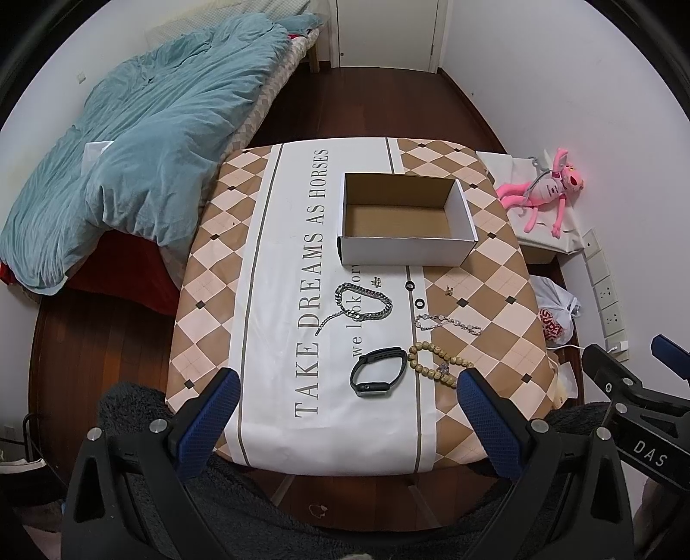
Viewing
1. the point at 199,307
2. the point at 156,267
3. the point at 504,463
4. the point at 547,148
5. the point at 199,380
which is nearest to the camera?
the point at 504,463

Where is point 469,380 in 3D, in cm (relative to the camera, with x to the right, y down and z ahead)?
(5.1, 3.7, 9.8)

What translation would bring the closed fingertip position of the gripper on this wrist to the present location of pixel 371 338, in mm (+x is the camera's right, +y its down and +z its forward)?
(31, 24, 204)

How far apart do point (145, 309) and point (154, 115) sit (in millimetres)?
757

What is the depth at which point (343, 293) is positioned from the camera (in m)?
0.361

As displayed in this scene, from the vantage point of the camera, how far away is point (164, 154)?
0.329 meters

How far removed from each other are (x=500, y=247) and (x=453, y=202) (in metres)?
0.111

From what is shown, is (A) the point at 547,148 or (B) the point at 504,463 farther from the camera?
(A) the point at 547,148

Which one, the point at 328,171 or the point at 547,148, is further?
the point at 547,148

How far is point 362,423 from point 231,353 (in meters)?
0.193

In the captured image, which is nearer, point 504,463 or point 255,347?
point 504,463

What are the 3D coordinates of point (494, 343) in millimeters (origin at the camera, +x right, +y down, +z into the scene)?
(205, 70, 322)

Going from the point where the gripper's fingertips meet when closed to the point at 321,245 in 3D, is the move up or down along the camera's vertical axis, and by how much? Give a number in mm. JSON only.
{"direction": "up", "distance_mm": 106}

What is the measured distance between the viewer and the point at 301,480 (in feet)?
1.989

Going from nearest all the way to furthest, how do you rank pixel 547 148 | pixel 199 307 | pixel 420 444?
pixel 420 444 → pixel 199 307 → pixel 547 148

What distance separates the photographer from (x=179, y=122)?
352 mm

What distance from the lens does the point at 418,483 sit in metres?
0.601

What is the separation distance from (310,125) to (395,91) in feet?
2.457

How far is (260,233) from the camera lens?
0.404 metres

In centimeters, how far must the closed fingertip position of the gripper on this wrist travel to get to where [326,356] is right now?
20.3

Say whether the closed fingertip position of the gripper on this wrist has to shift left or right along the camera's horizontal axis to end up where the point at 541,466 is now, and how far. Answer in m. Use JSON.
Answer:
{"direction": "right", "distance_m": 0.053}

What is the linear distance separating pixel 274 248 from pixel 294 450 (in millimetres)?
288

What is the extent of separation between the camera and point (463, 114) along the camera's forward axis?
133.2 cm

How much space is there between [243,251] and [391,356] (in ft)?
0.888

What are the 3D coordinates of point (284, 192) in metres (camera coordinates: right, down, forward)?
(-0.111, -0.178, 0.439)

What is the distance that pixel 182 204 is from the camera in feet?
1.196

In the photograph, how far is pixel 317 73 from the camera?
161.9cm
